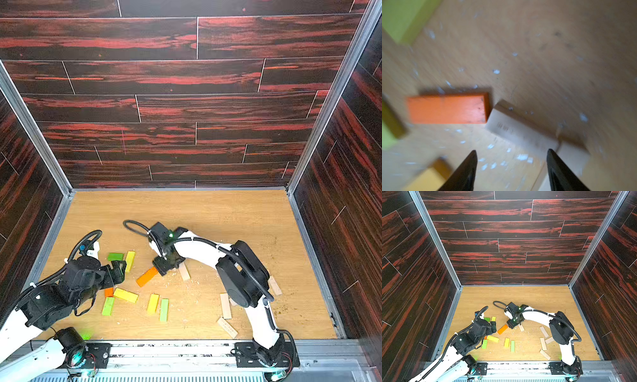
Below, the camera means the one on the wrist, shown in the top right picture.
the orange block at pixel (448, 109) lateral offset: 6.0 centimeters left
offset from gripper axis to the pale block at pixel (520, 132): 1.1 centimeters right, 0.8 centimeters up
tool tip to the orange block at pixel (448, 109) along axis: 2.5 centimeters
